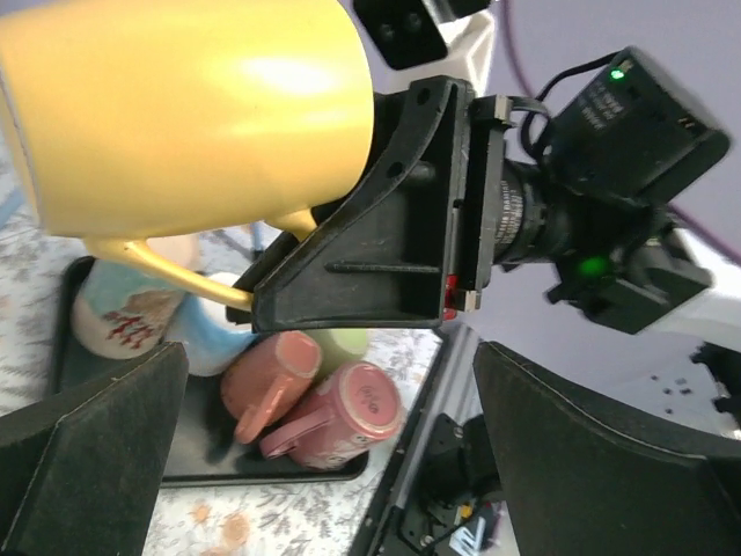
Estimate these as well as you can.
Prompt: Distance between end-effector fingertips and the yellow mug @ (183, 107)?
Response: 7.8 cm

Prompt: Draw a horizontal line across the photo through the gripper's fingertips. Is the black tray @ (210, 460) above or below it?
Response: below

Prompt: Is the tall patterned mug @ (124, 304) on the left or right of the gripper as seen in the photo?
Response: left

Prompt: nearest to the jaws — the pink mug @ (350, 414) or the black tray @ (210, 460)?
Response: the pink mug

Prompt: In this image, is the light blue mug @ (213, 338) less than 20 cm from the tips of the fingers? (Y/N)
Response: N

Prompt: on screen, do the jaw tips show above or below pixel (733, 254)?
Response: below

